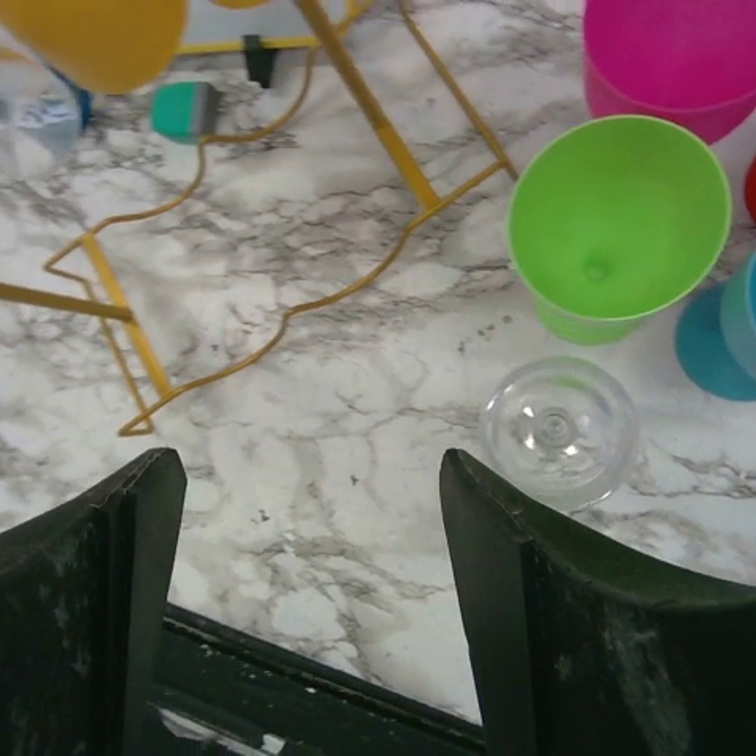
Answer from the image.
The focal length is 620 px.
Prompt: Is the gripper's horizontal pixel coordinate smaller or larger than the green eraser's, when x is measured from the right edge of the camera image?
Response: smaller

Prompt: The green eraser should sit in the middle of the final image. Trimming is not allowed, only adding canvas: which side, right or left?
Response: left

